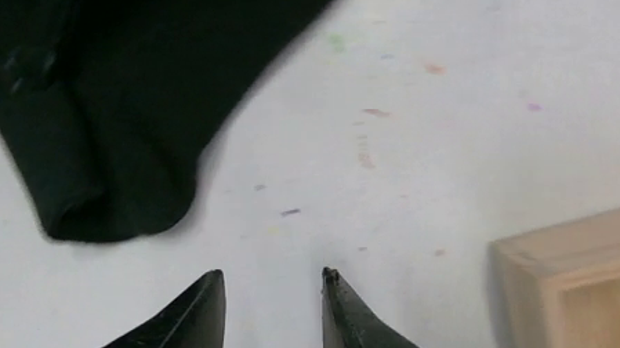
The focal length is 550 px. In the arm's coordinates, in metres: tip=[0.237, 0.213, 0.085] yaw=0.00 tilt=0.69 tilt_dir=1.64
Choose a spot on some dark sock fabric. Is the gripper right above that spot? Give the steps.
Dark sock fabric: at (115, 18)
Spot straight below the gripper: (289, 227)
Offset right in the image ≈ -0.065 m
Offset up in the image ≈ 0.082 m
Image right, in the arm's axes = (cos(yaw), sin(yaw)) = (cos(0.00), sin(0.00)) = (1.000, 0.000)
Image up, in the arm's axes = (-sin(yaw), cos(yaw)) = (0.000, 1.000)
Move = offset right × image right + offset up × image up = -0.065 × (1.000, 0.000) + 0.082 × (0.000, 1.000) = (-0.065, 0.082) m
Target = tip + move = (0.237, 0.213) + (-0.065, 0.082) = (0.172, 0.295) m
Length of the move = √((-0.065)² + 0.082²) = 0.105 m
Lined up (within 0.02 m)? 0.105 ≥ 0.02, so no
